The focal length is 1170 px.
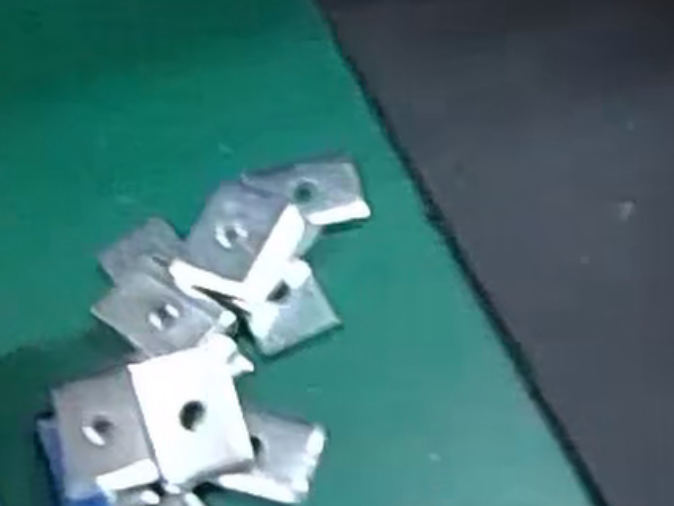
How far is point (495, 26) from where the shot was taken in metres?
0.31

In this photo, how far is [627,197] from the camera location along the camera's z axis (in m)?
0.29

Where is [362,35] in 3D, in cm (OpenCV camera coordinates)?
(0.7, -5.9, 31.6)

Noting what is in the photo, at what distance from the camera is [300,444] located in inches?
10.13

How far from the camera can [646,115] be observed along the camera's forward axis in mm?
292

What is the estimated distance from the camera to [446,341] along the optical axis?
0.27m

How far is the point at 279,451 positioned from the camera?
0.843 feet

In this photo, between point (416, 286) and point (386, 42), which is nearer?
point (416, 286)

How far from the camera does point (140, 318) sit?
0.27m

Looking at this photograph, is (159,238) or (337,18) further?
(337,18)

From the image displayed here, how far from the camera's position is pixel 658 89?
292 mm

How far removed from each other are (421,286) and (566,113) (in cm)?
6.0

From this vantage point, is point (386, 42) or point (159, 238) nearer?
point (159, 238)

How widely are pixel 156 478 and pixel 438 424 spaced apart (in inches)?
2.55

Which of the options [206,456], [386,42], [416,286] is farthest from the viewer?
[386,42]

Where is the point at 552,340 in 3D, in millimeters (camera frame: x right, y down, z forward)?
(50, 20, 272)

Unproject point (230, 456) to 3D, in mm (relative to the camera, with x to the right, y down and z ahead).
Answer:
(-23, 44, 253)

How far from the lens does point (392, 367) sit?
0.894 feet

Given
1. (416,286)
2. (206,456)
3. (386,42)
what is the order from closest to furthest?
(206,456), (416,286), (386,42)

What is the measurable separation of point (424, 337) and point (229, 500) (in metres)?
0.06

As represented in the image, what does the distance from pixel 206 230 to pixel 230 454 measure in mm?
53

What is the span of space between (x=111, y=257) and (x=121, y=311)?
0.058 feet
